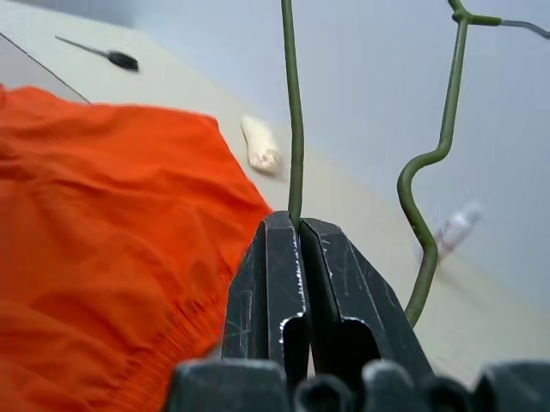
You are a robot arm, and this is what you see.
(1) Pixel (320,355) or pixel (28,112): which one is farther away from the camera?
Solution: pixel (28,112)
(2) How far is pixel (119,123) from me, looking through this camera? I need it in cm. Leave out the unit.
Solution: 39.1
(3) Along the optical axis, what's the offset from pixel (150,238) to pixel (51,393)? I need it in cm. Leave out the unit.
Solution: -11.3
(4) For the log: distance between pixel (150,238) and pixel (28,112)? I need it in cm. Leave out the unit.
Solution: 19.2
